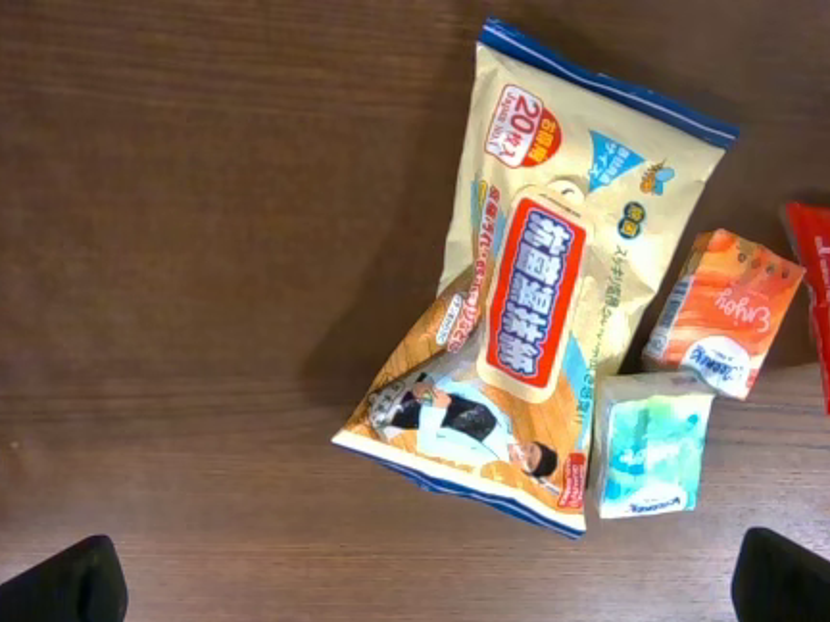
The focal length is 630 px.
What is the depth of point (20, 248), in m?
0.31
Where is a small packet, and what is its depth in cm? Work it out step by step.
Position in the image: (725, 310)
Edges: (697, 370), (754, 244)
Size in pixels = sqrt((754 - 697)**2 + (370 - 244)**2) = 138 px
True size ~ 7.0 cm
Depth = focal length * true size / size in pixels = 630 * 7.0 / 138 = 32.0 cm
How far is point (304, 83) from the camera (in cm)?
31.5
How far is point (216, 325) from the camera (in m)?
0.32
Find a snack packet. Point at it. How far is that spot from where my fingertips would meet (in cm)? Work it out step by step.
Where the fingertips would meet: pixel (428, 567), depth ~ 9.5 cm
Snack packet: pixel (592, 156), depth ~ 30.1 cm
Ahead = object depth - fingertip depth = 30.1 - 9.5 = 20.6 cm
Right of the fingertips ~ 7.7 cm
Down from the fingertips ~ -12.6 cm
Distance = sqrt(ahead**2 + right**2 + down**2) = sqrt(20.6**2 + 7.7**2 + (-12.6)**2) = 25.3 cm
